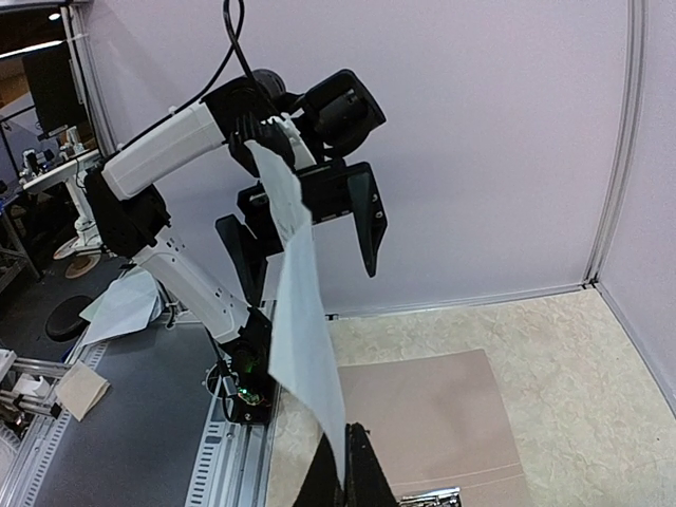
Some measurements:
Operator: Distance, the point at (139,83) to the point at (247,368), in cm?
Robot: roughly 53.2 cm
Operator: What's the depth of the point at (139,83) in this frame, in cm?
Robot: Its depth is about 53.1 cm.
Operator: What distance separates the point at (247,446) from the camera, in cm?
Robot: About 51.6 cm from the camera.
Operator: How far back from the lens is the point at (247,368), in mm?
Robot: It's about 545 mm away.
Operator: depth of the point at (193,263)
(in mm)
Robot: The camera is 490 mm from the point at (193,263).
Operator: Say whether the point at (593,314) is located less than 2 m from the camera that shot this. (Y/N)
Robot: Y.
